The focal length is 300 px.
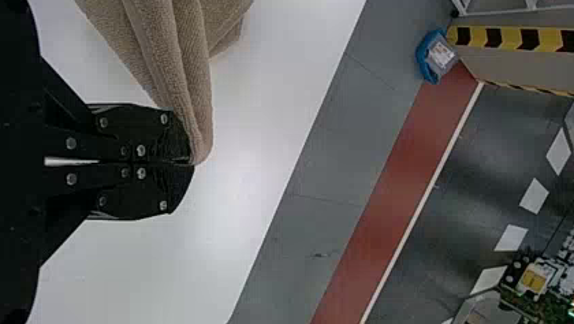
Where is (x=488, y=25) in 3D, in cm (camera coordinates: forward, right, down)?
(181.1, 126.2, -85.6)

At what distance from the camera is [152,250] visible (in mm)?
432

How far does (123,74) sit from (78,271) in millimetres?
257

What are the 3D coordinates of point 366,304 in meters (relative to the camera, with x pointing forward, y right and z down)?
(2.879, 0.781, 1.390)

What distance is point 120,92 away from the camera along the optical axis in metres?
0.34

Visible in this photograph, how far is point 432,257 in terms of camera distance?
3521mm

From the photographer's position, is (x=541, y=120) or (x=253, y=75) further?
(x=541, y=120)

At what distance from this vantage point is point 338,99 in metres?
1.65

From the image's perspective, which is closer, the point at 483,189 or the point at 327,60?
the point at 327,60

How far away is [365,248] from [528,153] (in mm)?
3613

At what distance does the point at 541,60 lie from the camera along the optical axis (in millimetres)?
1749

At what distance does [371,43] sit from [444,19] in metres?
0.73

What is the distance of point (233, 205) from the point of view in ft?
1.59

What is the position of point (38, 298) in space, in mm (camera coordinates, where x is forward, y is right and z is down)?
(367, -302, 167)

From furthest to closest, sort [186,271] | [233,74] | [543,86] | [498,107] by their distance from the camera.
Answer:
[498,107], [543,86], [186,271], [233,74]

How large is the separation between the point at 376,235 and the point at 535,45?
1.67 meters

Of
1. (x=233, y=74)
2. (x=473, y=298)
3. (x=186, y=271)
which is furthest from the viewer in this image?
(x=473, y=298)

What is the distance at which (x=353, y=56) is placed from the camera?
5.237 feet

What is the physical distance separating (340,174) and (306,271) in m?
0.74

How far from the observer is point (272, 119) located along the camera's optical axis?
0.47m

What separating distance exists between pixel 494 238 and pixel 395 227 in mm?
3560

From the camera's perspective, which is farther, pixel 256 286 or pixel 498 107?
pixel 498 107

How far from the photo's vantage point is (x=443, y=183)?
2.91 meters
